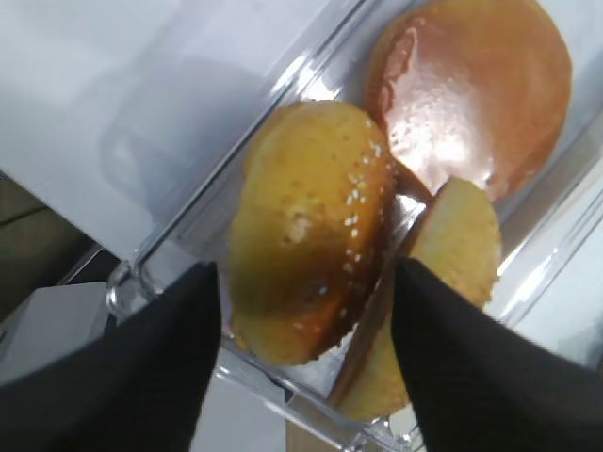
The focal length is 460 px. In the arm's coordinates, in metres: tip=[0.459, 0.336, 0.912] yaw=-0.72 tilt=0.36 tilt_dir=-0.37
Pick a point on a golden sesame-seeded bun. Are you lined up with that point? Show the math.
Golden sesame-seeded bun: pixel (312, 226)
Going straight down, the gripper lands at: (304, 308)
Gap right in the picture ≈ 0.002 m
Gap up in the picture ≈ 0.022 m
Picture right, in the arm's axes = (cos(yaw), sin(yaw)) = (cos(-0.72), sin(-0.72)) = (0.752, -0.659)
Picture up, in the arm's axes = (-sin(yaw), cos(yaw)) = (0.659, 0.752)
Move = gap right × picture right + gap up × picture up = 0.002 × (0.752, -0.659) + 0.022 × (0.659, 0.752) = (0.016, 0.015) m
Target = tip + move = (0.459, 0.336) + (0.016, 0.015) = (0.475, 0.351) m
Distance to move = √(0.016² + 0.015²) = 0.022 m
Lined up (within 0.02 m)? 0.022 ≥ 0.02, so no
